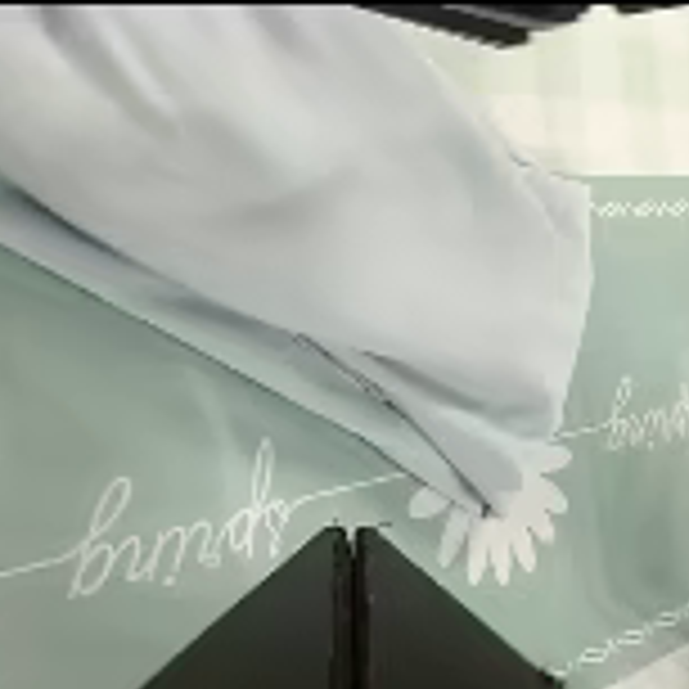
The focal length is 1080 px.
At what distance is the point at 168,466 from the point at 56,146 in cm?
11.8

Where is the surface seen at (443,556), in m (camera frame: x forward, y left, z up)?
(0.473, -0.044, -0.094)

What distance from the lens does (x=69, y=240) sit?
1.233 ft

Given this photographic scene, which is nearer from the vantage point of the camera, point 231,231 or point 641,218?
point 231,231

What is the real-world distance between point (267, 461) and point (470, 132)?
0.202 meters

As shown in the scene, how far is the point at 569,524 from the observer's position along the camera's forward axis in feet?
1.752

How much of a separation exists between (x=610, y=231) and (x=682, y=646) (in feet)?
0.761

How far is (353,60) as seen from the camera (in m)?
0.478

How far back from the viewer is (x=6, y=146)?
36.5cm

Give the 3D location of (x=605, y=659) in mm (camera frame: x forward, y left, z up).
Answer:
(540, -133, -160)

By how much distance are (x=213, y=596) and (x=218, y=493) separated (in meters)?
0.038

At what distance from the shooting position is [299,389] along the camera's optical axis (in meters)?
0.433

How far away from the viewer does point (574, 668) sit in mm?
523

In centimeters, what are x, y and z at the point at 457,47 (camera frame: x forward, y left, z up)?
(52.5, -5.4, 14.2)

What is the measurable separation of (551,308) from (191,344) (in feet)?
0.712

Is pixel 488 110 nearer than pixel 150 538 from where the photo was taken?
No

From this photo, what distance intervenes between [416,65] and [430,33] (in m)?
0.020

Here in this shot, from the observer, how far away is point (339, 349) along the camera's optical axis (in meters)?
0.450

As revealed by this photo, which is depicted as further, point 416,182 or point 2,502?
point 416,182

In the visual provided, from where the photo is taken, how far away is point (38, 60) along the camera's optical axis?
0.377 metres

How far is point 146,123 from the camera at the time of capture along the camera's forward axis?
0.403 m
